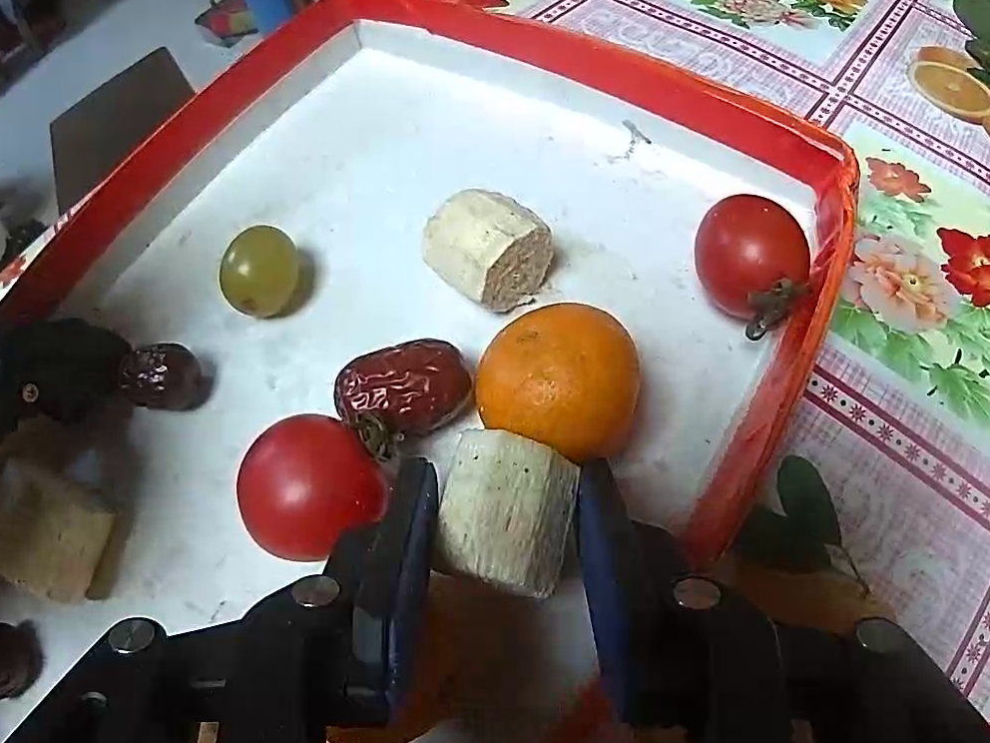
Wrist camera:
To widen the gap between the reddish-brown wrinkled jujube and the round orange tangerine seen at column 558, row 377, which way in the picture should the reddish-brown wrinkled jujube be slid, right or left? Format: JSON
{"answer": "left"}

Suppose a caption reads 'the round orange tangerine seen at column 558, row 377 appears on the right side of the reddish-brown wrinkled jujube'. Is the caption correct? Format: JSON
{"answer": "yes"}

Would shoving the glossy red tomato seen at column 309, row 484 leftward bring it closer to the middle of the picture? Format: JSON
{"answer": "no"}

A crop window starts centred on the image; to move it farther from the glossy red tomato seen at column 309, row 484, should it slide left or right? Format: JSON
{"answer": "right"}

If the green grape seen at column 257, row 270 gets towed away from the middle of the image, which side goes last, left or right? Format: JSON
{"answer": "right"}

